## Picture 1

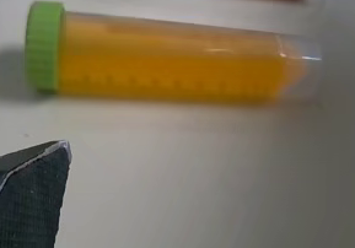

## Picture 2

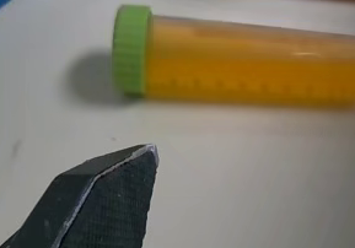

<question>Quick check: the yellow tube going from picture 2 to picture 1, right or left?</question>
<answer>left</answer>
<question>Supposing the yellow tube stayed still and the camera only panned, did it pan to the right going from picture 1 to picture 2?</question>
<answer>no</answer>
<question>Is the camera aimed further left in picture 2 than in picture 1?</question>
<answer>yes</answer>
